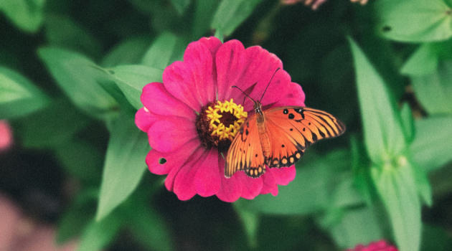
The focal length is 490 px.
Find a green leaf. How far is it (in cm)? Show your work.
Location: (377, 110)
Endpoints: (350, 39), (389, 158)
Span in pixels = √((389 - 350)² + (158 - 39)²) = 125 px
True span ≈ 6.0 cm
Depth = focal length · true span / span in pixels = 490 · 6.0 / 125 = 23.5 cm
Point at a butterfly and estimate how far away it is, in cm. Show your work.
Location: (278, 138)
Endpoints: (226, 158), (333, 116)
Span in pixels = √((333 - 226)² + (158 - 116)²) = 115 px
True span ≈ 4.4 cm
Depth = focal length · true span / span in pixels = 490 · 4.4 / 115 = 18.7 cm
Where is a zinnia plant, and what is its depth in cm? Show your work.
Location: (212, 117)
Endpoints: (179, 198), (242, 44)
Span in pixels = √((242 - 179)² + (198 - 44)²) = 166 px
True span ≈ 6.4 cm
Depth = focal length · true span / span in pixels = 490 · 6.4 / 166 = 18.9 cm
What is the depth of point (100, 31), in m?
0.299
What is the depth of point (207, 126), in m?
0.200
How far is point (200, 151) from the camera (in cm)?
19.9
